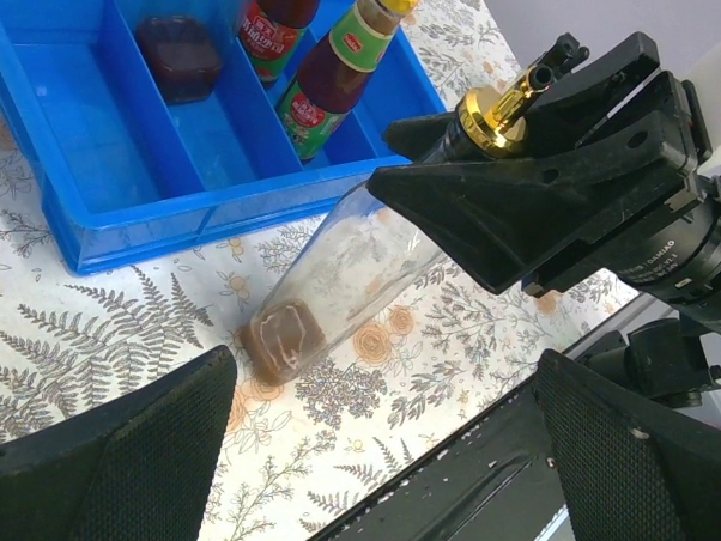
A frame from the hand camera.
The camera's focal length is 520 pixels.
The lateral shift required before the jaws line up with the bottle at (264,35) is 10.6 cm left.
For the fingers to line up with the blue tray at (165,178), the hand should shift 17.1 cm left.
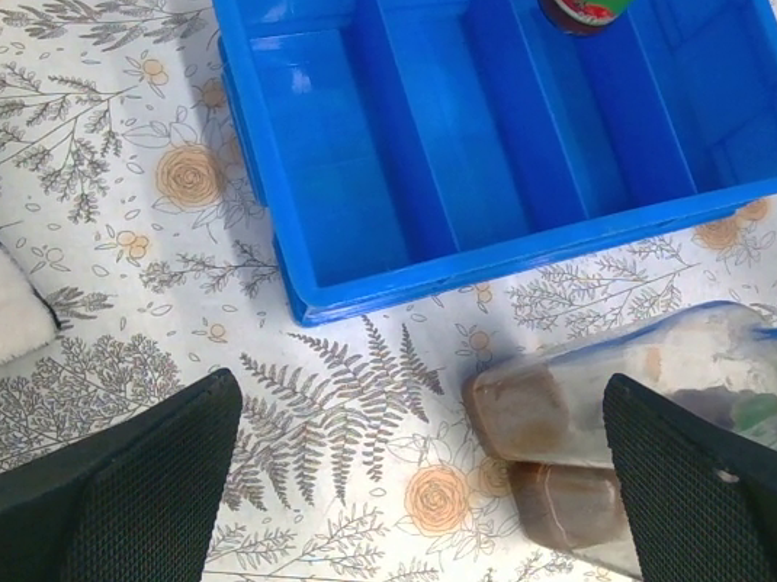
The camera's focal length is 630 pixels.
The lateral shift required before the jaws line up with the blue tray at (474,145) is 2.9 cm right.
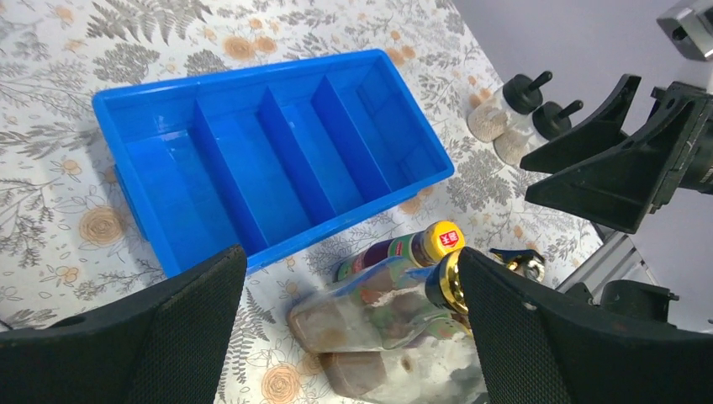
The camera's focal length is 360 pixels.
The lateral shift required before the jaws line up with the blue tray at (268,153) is 11.0 cm left.
